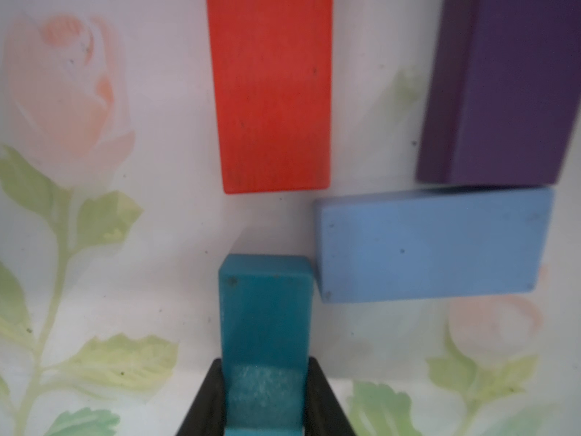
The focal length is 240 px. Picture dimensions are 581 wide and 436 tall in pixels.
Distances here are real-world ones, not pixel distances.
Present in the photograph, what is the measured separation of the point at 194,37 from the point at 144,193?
0.046m

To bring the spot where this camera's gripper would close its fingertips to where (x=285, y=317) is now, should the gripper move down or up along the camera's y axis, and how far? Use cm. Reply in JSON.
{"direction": "up", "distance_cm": 2.5}

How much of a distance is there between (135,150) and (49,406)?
11.5 cm

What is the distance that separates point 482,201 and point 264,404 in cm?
8.5

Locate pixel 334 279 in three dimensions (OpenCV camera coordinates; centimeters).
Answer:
(1.2, 1.7, 7.3)

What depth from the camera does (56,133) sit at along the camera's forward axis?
6.9 centimetres

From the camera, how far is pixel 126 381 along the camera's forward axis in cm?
9.3

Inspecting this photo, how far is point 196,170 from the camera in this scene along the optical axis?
7.5cm

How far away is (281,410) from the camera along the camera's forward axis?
7.9 cm

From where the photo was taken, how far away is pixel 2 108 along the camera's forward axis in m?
0.066

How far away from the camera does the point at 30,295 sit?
0.267 ft

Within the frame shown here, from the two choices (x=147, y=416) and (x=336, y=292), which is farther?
(x=147, y=416)

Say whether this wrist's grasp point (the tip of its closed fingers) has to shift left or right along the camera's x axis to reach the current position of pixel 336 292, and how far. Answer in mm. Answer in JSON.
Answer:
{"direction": "right", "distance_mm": 23}

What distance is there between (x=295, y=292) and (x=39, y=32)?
0.102 meters

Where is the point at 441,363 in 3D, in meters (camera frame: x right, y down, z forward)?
(0.056, 0.051, 0.097)

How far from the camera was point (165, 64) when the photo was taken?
0.068m

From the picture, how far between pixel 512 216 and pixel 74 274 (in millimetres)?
139

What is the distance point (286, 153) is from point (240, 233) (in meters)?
0.032

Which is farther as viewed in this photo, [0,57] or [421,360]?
[421,360]

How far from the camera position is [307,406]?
0.078 m

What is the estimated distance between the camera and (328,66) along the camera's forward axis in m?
0.059

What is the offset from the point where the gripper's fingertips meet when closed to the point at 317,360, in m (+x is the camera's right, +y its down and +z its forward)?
(0.020, -0.002, 0.001)

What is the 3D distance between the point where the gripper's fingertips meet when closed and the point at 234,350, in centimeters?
2.5

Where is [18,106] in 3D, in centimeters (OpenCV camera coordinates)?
(-8.4, -3.2, 6.7)

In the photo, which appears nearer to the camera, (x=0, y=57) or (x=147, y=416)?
(x=0, y=57)
